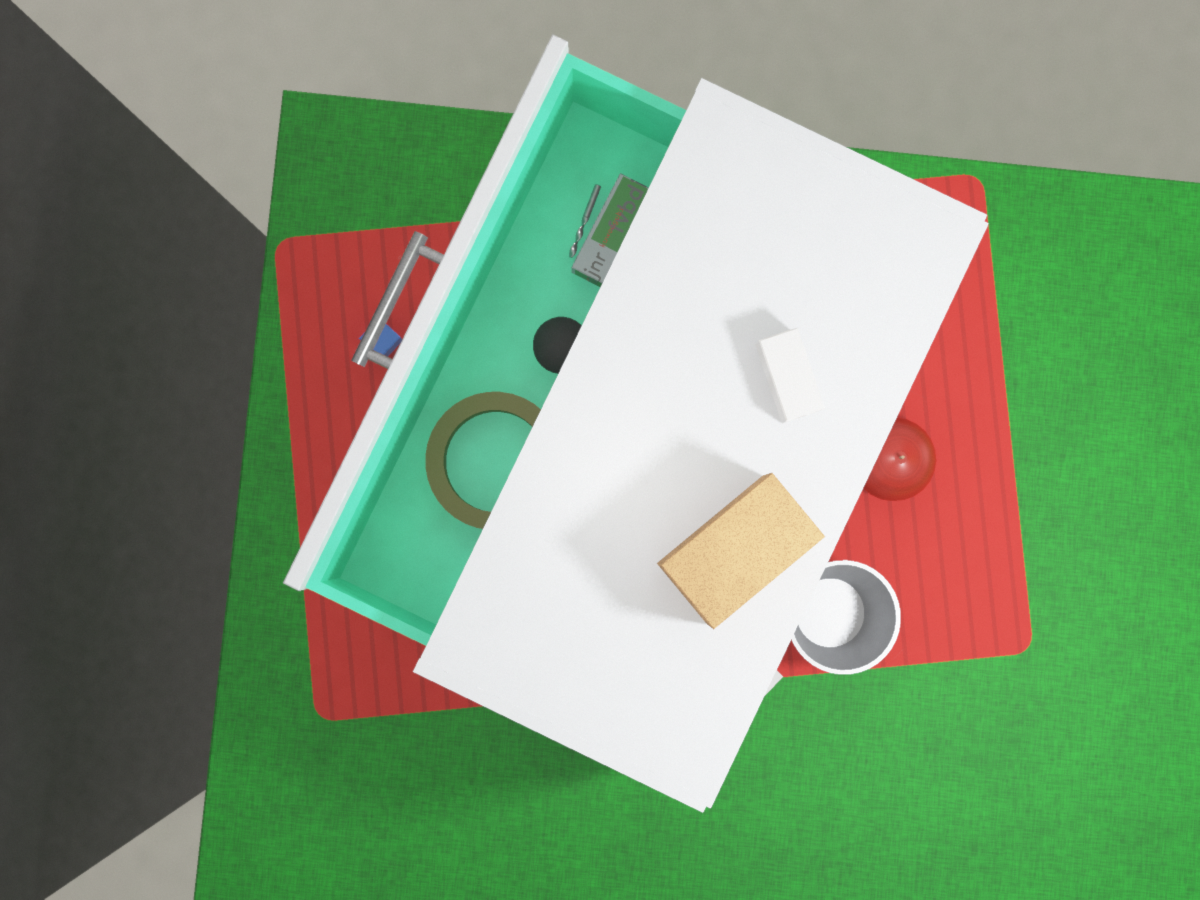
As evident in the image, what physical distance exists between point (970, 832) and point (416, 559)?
526 millimetres

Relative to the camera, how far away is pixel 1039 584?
4.714ft

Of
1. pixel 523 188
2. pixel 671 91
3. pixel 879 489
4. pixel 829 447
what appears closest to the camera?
pixel 829 447

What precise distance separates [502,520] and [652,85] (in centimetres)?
137.7

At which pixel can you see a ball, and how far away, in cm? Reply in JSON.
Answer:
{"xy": [555, 342], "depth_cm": 125.5}

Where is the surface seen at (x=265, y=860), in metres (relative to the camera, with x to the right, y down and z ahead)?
(-0.279, 0.342, 1.420)

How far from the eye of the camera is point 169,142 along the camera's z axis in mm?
2400

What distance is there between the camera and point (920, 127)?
2411mm

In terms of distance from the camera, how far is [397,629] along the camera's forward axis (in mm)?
1191

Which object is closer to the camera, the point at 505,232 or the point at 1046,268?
the point at 505,232

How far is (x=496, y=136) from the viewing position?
4.760ft

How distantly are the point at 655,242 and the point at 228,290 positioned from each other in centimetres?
109.3

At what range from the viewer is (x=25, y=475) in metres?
1.441

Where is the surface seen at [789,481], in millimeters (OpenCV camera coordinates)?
(129, 22, 1165)

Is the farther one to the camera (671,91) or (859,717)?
(671,91)

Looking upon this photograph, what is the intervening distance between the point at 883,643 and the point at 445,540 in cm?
36.3

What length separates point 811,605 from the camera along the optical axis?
1.430 m

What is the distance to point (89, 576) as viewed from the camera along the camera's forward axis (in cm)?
165.9
